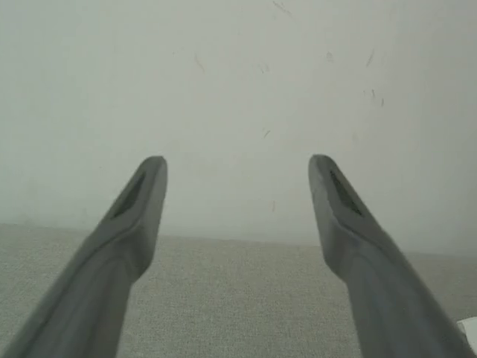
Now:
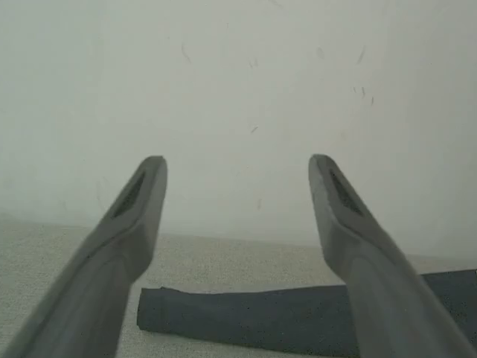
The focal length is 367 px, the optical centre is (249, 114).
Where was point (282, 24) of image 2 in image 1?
[291, 31]
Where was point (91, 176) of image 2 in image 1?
[109, 182]
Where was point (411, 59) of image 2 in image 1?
[417, 63]
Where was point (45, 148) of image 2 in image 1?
[65, 156]
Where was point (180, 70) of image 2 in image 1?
[193, 78]
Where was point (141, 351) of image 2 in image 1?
[166, 346]
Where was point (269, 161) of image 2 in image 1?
[281, 164]
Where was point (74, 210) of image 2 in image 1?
[94, 215]
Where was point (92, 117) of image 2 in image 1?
[110, 126]
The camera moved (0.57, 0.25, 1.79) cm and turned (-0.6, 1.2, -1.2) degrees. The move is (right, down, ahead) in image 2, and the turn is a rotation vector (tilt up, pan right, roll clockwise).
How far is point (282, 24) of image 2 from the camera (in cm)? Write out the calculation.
Match in image 1: (291, 31)
Lens distortion: small
Corrected for the turn = (291, 31) rotated by (0.6, -1.2, 1.2) degrees = (285, 28)
Shift in y = 28 - 24 = 4 px, too small to triangulate
Depth: about 52.0 cm
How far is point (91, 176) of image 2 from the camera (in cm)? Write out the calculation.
Match in image 1: (109, 182)
Lens distortion: small
Corrected for the turn = (109, 182) rotated by (0.6, -1.2, 1.2) degrees = (99, 176)
Shift in x = 99 - 91 = 8 px, too small to triangulate
Depth: about 57.3 cm
